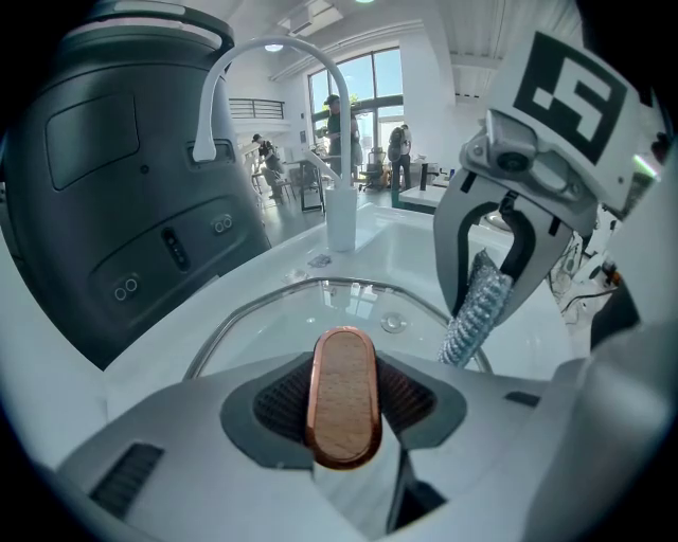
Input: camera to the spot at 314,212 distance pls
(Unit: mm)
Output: 2527 mm
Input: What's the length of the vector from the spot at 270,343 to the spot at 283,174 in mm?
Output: 4093 mm
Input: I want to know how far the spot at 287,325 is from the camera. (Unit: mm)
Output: 175 mm
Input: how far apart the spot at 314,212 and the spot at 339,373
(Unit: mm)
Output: 2682 mm
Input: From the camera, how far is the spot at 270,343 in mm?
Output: 156 mm
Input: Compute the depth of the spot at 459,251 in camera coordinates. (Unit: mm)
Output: 103 mm
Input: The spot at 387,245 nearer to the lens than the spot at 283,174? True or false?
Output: true
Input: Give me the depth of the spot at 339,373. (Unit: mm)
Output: 88 mm
